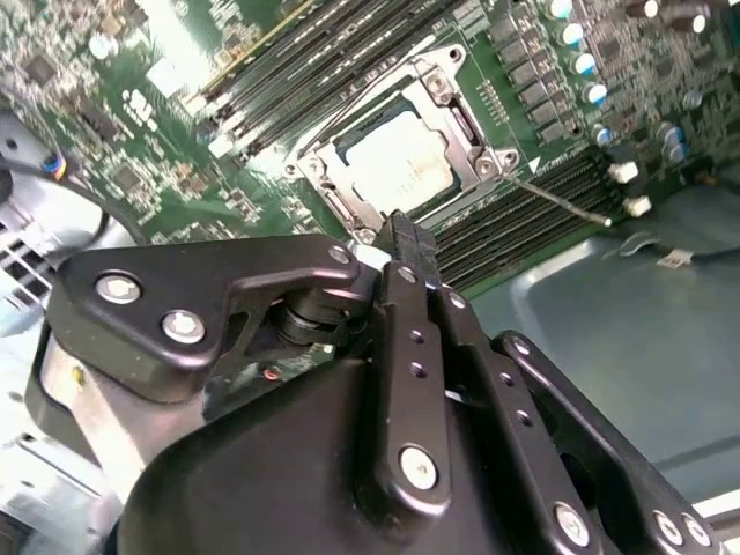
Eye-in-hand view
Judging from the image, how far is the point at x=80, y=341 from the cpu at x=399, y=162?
Approximately 17.5 cm.

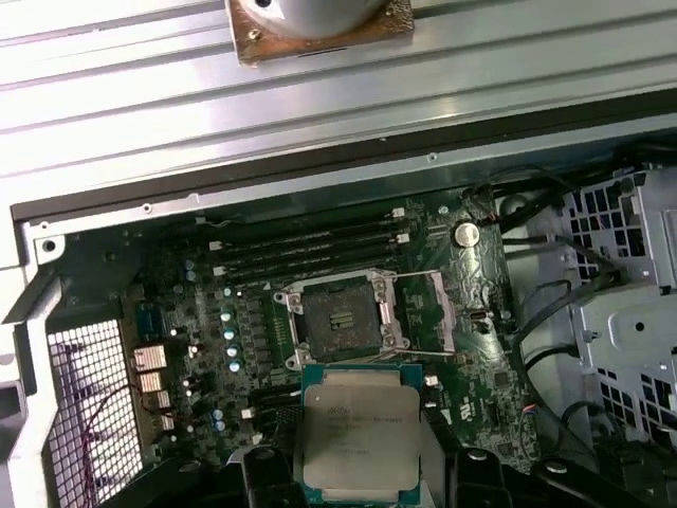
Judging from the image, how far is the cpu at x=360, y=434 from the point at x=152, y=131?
Approximately 32.9 cm.

